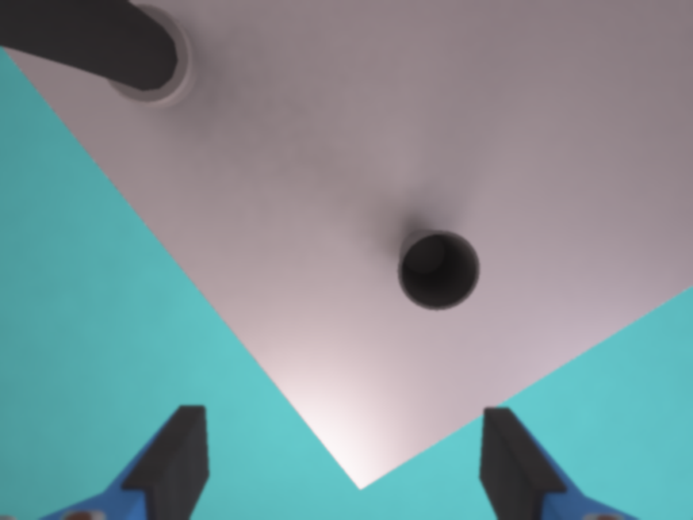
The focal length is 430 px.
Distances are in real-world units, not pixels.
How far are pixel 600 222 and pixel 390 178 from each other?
0.223 meters

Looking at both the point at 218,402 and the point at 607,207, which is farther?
the point at 218,402

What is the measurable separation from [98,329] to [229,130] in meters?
1.316

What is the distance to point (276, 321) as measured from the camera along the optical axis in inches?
18.82

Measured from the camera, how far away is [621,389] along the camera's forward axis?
1471 mm

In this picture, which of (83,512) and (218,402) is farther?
(218,402)

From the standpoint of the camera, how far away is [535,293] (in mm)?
465

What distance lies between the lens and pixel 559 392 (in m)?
1.479

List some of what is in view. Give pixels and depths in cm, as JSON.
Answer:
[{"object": "cup", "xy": [437, 268], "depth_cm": 45.5}]

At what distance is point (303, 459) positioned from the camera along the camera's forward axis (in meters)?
1.553

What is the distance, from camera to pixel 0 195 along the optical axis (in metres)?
1.387

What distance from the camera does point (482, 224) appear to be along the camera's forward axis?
45.1 cm

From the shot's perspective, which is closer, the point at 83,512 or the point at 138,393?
the point at 83,512

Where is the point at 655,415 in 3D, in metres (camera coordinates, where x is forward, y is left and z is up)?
(1.487, -1.066, -0.534)

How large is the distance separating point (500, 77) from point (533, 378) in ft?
1.059

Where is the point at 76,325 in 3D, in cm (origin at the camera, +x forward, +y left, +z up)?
(147.0, 92.0, -22.4)

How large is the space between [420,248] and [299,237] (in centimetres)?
12.8

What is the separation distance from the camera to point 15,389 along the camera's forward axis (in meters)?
1.523
